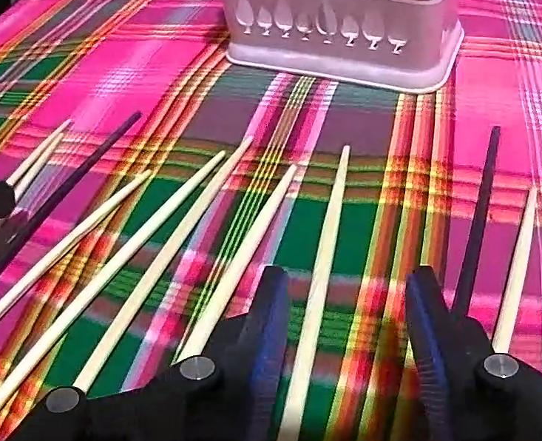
Can you tell me whether point 106,7 or point 230,77 is closer to the camera?
Options: point 230,77 | point 106,7
=> point 230,77
How far back from the lens is point 498,85?
Options: 10.8 cm | 22.9 cm | 48.8 cm
=> 22.9 cm
Who's closer to the camera, point 76,93 or point 526,201?
Options: point 526,201 | point 76,93
=> point 526,201
Estimate the real-world distance between point 175,38 and point 76,93.
Options: 4.4 cm | 2.2 cm | 8.8 cm
=> 8.8 cm
point 175,38 or point 313,97 nearer to camera
Options: point 313,97 | point 175,38
=> point 313,97
How far is it from point 106,7 over to point 498,85?
Options: 37.1 cm | 77.3 cm | 8.6 cm | 17.8 cm
=> 37.1 cm
What is the true 3D distance from point 526,201 to point 313,97?
Options: 12.9 cm | 24.0 cm
=> 12.9 cm
